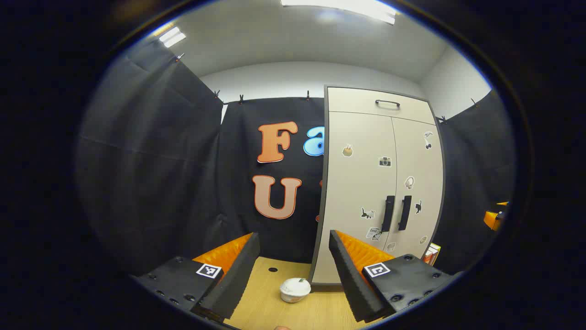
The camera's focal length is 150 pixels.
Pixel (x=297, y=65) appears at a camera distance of 165.2 cm.
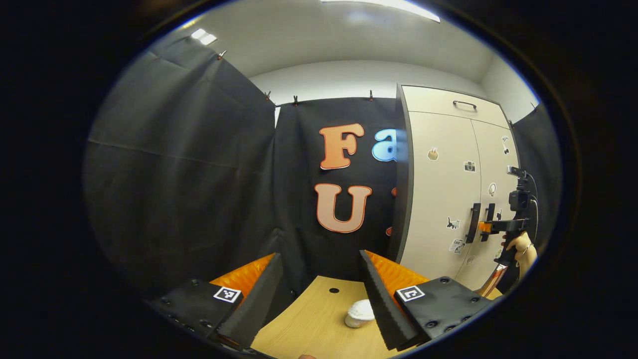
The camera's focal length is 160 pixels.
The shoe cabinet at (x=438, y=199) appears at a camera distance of 37.8 cm.
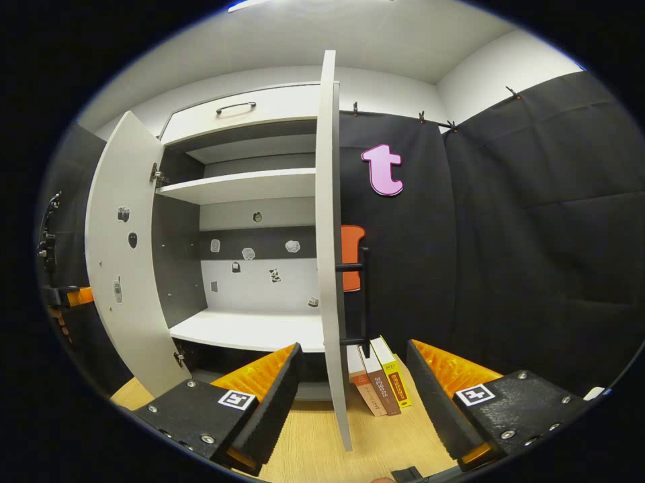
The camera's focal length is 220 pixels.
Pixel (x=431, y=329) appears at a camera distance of 44.1 cm.
